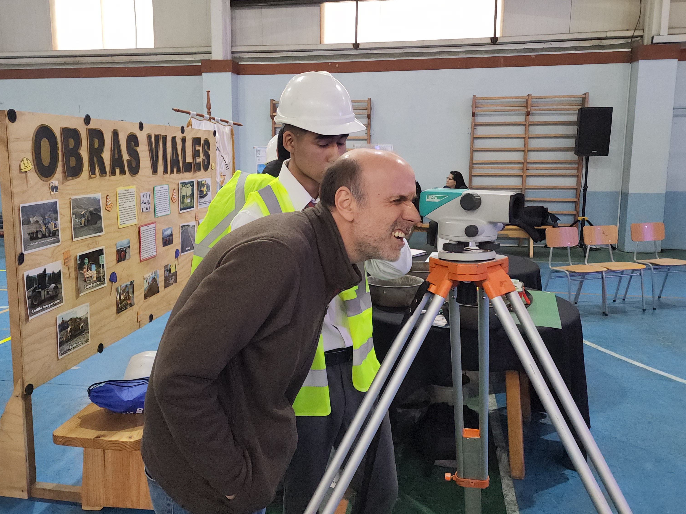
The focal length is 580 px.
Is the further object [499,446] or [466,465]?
[499,446]

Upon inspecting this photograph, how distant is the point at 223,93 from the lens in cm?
1051

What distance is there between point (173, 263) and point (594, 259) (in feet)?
24.2

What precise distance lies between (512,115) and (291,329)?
9.87m

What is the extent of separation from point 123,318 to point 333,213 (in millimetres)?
2426

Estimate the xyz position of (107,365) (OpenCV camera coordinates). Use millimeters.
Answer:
(-1898, 873, 4549)

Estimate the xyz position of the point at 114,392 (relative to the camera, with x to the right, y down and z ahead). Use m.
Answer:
(-1.06, 0.63, 2.61)

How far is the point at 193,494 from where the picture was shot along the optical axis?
1196 millimetres

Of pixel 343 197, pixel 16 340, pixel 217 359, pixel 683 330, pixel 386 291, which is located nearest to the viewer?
pixel 217 359

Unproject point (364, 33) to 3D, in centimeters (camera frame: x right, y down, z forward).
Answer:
(39, -404, 1047)

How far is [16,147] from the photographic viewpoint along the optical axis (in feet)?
7.64

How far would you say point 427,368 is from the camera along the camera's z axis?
9.76 feet

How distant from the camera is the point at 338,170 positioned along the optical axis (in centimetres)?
130

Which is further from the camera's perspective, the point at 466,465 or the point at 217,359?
the point at 466,465

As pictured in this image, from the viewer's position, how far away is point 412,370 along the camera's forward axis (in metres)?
2.97

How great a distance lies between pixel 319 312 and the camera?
1256mm

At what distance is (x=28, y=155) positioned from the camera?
2397 millimetres

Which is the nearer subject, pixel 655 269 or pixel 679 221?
pixel 655 269

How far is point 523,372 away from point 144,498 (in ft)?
6.82

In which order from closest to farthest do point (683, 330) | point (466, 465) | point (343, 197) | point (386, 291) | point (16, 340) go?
1. point (343, 197)
2. point (466, 465)
3. point (16, 340)
4. point (386, 291)
5. point (683, 330)

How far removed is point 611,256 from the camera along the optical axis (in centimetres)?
714

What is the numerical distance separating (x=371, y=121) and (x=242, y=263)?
984 centimetres

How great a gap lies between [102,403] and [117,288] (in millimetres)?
805
